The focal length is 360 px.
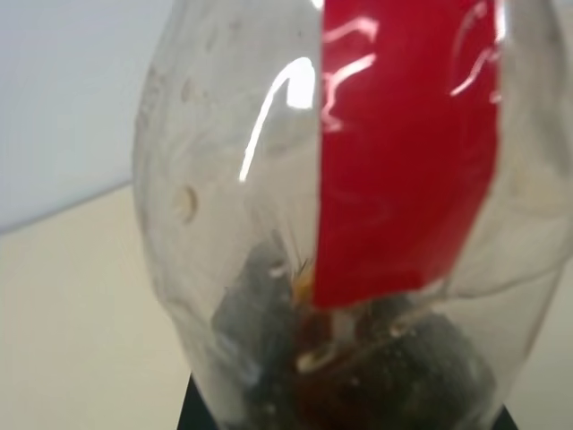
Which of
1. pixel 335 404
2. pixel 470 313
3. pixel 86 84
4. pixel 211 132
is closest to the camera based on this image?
pixel 335 404

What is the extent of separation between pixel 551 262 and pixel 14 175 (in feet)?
1.787

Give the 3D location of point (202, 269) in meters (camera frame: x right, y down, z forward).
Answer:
(-0.045, 0.028, 0.191)

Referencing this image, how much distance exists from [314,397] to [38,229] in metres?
0.512

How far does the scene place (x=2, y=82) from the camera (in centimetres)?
38.4

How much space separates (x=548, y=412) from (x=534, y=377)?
0.016 m

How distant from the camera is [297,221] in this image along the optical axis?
7.74 inches

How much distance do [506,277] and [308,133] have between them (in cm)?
12.9

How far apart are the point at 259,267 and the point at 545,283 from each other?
0.145 metres

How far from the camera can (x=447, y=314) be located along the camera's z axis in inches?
5.76

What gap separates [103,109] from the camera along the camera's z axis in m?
0.427

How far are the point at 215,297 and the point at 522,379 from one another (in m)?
0.155

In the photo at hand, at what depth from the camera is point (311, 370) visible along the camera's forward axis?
6.8 cm

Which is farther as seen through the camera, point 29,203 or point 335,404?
point 29,203

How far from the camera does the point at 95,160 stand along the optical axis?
45.4cm

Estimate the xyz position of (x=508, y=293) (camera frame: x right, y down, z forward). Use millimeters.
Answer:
(107, 36, 166)

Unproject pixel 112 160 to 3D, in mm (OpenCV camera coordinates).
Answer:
(-228, -75, 460)

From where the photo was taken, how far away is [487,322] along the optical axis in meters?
0.148

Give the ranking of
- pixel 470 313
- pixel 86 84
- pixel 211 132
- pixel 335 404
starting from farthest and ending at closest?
pixel 86 84, pixel 211 132, pixel 470 313, pixel 335 404

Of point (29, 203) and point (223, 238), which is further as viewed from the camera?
point (29, 203)

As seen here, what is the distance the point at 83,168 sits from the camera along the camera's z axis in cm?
45.4

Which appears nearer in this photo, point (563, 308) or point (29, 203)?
point (563, 308)

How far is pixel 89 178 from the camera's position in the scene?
462 millimetres
